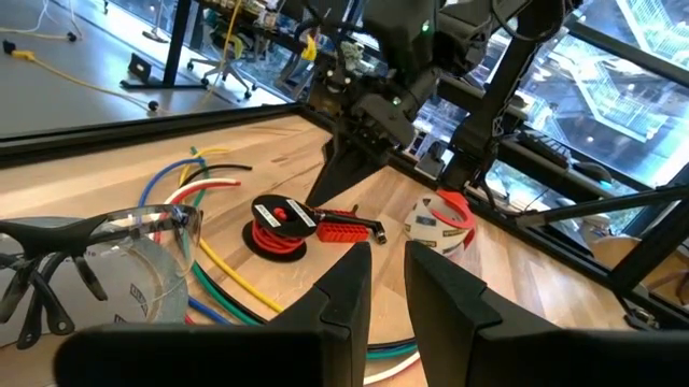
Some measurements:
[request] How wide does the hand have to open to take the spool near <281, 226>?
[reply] 5.1 cm
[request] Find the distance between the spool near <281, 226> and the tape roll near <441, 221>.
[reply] 22.5 cm
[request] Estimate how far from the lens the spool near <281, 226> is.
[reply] 32.6 cm
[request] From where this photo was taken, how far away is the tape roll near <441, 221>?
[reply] 45.4 cm
